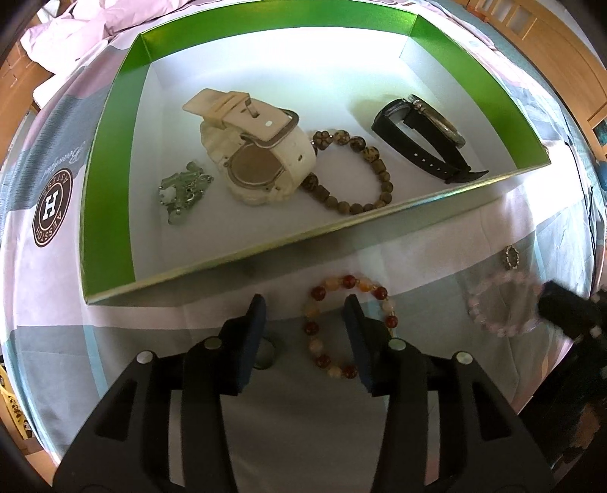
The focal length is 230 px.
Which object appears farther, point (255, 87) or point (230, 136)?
point (255, 87)

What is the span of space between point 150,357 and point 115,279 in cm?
3.3

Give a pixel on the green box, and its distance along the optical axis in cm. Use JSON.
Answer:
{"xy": [113, 159], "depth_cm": 8.0}

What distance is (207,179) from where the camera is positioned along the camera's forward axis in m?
0.135

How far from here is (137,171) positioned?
105mm

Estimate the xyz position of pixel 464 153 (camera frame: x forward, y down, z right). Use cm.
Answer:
(16.5, -8.0, 14.8)

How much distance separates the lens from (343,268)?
0.428ft

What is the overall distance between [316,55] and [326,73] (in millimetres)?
33

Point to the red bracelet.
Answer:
[347, 325]

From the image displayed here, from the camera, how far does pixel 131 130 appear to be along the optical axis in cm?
10.0

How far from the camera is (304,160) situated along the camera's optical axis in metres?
0.100

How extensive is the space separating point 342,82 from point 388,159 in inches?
3.52

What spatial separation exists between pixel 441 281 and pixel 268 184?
0.406 ft

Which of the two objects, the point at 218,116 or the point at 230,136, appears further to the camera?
the point at 230,136

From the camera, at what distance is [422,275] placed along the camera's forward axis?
0.133 meters

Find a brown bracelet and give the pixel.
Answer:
(350, 173)

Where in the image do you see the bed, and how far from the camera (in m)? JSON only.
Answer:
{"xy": [436, 235], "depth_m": 0.141}

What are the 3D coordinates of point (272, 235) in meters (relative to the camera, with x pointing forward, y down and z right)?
(0.132, -0.003, -0.017)

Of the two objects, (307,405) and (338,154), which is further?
(338,154)

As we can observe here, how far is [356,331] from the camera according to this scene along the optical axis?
0.092 meters

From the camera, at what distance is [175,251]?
125 mm
